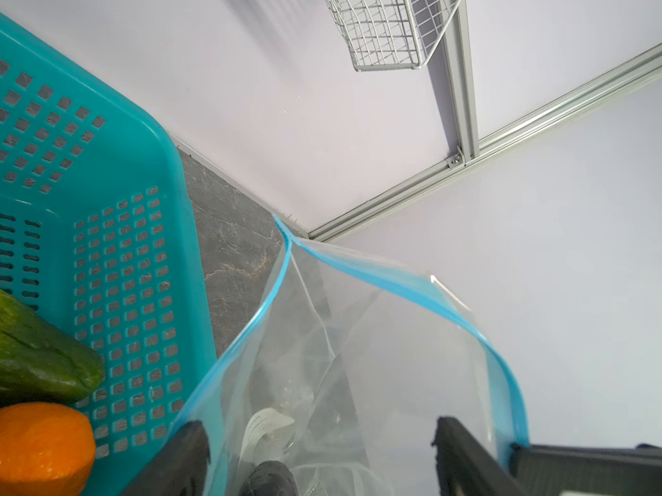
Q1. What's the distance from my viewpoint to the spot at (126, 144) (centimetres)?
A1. Its depth is about 24cm.

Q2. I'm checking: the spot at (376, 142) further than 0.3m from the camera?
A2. Yes

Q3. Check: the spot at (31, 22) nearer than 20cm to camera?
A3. No

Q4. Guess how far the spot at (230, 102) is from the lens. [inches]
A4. The camera is 18in from the spot at (230, 102).

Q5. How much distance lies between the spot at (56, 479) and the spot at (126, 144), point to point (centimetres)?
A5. I get 20cm.

